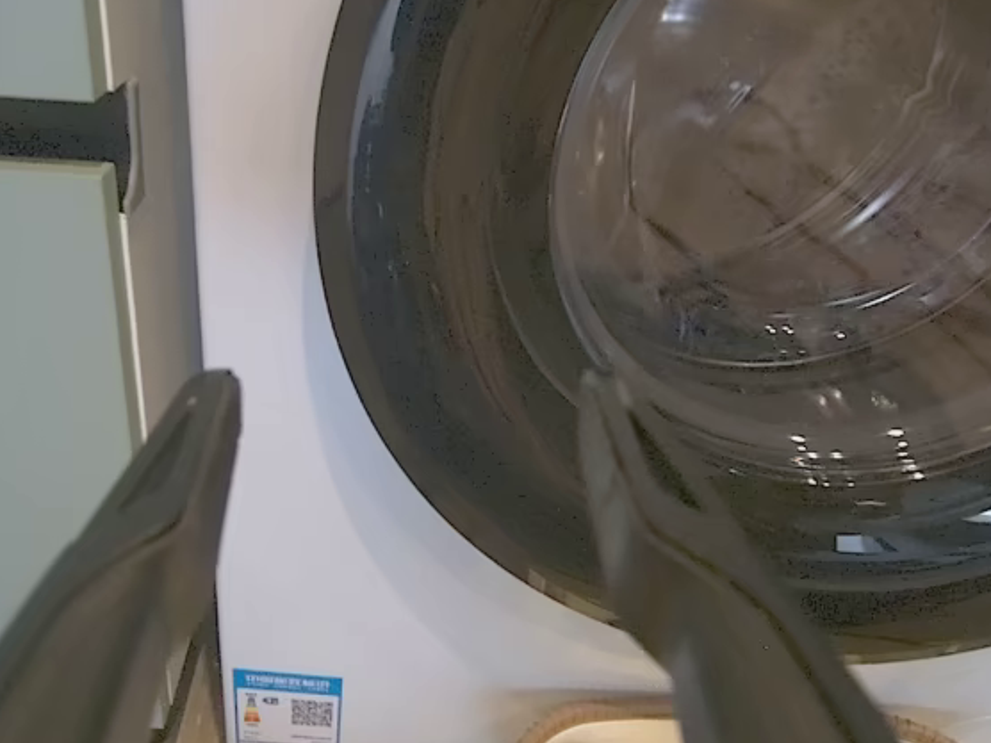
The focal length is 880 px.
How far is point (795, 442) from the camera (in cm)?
42.7
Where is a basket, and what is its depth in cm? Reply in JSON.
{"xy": [624, 733], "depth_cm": 51.8}
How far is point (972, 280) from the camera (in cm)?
39.6
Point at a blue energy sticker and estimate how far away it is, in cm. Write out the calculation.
Pixel: (284, 701)
Edge pixels: (235, 722), (340, 727)
Size in the image = sqrt((340 - 235)^2 + (727 - 722)^2) = 105 px
Actual size: about 6.6 cm
Depth = focal length * actual size / size in the image = 880 * 6.6 / 105 = 55.3 cm
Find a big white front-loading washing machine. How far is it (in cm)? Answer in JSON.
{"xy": [870, 41], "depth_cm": 35.1}
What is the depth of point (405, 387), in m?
0.382
